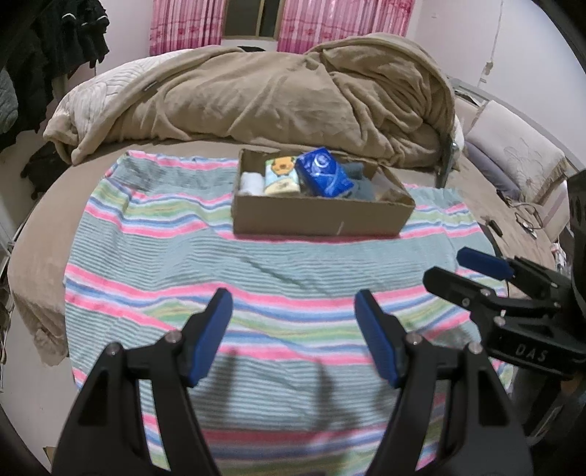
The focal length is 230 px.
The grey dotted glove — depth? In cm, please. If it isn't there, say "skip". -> skip
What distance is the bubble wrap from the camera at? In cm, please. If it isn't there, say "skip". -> skip
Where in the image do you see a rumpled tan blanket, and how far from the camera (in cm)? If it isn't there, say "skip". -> (275, 95), 46.1 cm
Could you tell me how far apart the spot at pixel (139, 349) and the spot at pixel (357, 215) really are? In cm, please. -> about 27.5 cm
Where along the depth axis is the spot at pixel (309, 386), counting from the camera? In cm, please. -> about 15.8 cm
